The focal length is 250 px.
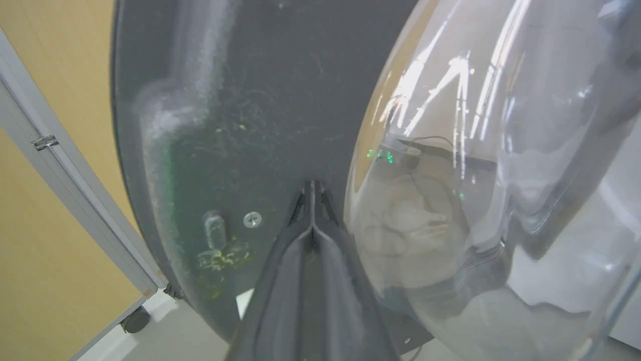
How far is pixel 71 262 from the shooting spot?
0.404 metres

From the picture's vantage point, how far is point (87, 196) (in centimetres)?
38.7

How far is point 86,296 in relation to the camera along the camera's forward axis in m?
0.441

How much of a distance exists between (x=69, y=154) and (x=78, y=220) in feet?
0.381

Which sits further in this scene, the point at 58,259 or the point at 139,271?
the point at 139,271

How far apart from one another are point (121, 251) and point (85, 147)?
0.211 meters

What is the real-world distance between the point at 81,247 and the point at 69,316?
155mm

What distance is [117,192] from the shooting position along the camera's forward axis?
0.413m

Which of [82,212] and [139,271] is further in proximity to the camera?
[139,271]

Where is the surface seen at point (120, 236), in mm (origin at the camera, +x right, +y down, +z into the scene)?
(-366, 114, 444)

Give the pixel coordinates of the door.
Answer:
(260,100)

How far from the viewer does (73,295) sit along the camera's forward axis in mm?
424

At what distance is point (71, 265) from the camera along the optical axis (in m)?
0.405

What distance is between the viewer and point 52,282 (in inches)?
15.47

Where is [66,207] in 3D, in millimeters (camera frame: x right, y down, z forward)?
(-399, 52, 372)

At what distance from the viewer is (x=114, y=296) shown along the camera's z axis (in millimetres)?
481

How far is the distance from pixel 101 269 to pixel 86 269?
2.4cm
